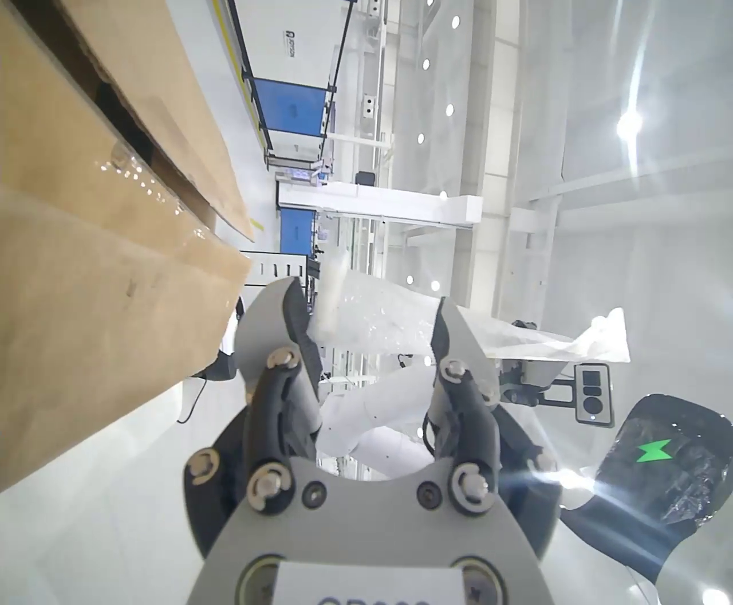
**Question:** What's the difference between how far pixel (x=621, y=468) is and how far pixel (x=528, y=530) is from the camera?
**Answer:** About 34 cm.

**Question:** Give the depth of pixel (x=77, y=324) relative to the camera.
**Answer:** About 9 cm.

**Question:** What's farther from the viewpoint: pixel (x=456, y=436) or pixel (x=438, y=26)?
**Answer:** Pixel (x=438, y=26).

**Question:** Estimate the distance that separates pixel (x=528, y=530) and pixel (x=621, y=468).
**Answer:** About 54 cm.

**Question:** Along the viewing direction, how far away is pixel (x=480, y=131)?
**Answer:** About 695 cm.

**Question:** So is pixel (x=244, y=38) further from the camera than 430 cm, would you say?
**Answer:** No.

